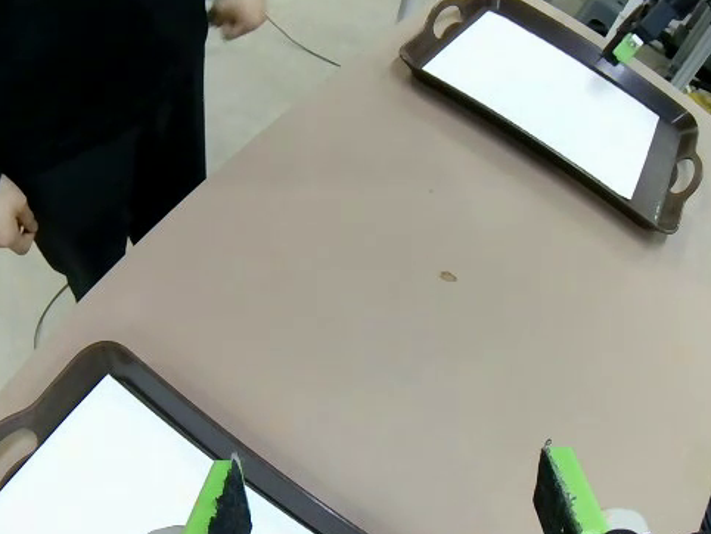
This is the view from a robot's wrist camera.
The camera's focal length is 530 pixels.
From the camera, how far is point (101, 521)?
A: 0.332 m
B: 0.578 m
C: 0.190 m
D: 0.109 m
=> A
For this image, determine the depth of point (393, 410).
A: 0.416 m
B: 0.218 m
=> A
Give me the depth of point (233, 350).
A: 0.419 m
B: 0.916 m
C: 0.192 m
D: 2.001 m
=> A
